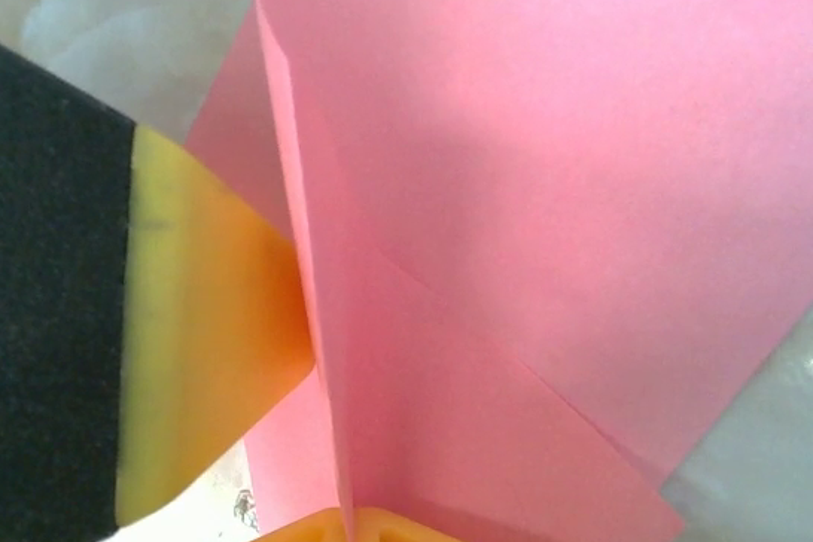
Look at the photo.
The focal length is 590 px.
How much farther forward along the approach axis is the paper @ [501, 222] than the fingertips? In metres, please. About 0.013 metres, forward only.
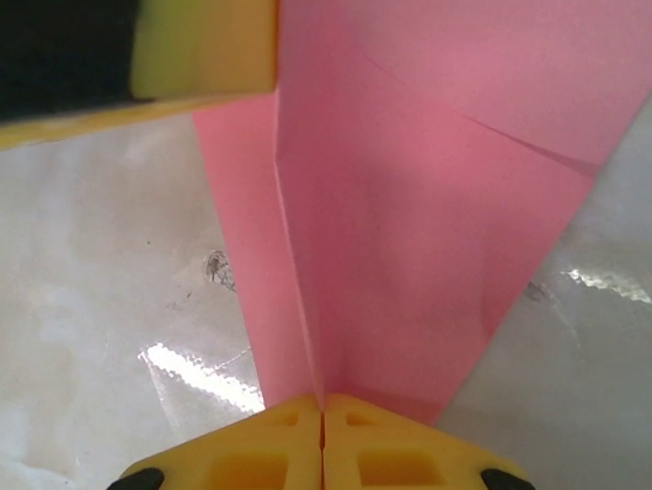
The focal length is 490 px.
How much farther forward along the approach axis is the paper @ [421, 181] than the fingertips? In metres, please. About 0.013 metres, forward only.
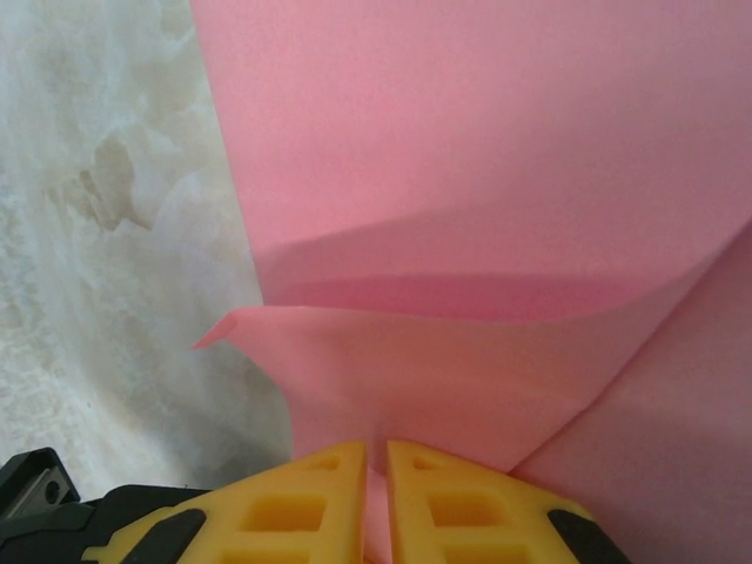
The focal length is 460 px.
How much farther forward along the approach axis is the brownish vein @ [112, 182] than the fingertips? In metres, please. About 0.072 metres, forward only.
